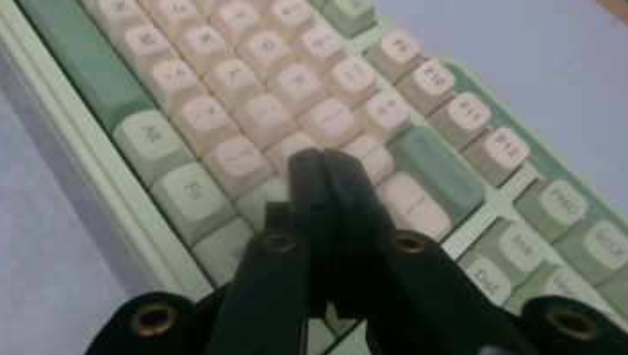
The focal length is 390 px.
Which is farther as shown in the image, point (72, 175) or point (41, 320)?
point (72, 175)

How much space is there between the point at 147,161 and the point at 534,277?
131mm

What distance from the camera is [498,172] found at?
0.482ft

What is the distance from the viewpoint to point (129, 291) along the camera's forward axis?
121 mm

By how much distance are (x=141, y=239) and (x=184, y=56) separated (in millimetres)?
70

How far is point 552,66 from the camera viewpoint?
25.6cm

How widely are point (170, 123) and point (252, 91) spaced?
0.101 feet

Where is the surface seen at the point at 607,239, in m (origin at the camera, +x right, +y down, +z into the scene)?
(0.100, 0.021, 0.139)

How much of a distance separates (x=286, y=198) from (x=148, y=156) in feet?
0.143

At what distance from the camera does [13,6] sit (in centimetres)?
13.4

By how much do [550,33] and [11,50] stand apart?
0.312 m

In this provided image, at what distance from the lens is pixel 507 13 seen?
273mm

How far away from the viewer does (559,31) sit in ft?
0.919

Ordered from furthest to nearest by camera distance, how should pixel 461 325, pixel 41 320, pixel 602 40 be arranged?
pixel 602 40, pixel 41 320, pixel 461 325

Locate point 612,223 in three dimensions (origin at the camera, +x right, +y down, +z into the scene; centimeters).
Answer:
(11.3, 1.8, 15.5)

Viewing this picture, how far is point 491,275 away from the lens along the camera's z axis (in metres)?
0.126

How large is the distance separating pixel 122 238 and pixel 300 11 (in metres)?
0.109

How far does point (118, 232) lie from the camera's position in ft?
0.422

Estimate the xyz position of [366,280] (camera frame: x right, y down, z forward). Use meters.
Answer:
(0.010, 0.021, 0.080)

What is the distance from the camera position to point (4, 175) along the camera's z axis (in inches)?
4.94

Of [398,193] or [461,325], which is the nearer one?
[461,325]

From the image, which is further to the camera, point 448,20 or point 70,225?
point 448,20

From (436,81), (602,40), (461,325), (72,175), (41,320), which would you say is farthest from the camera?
(602,40)
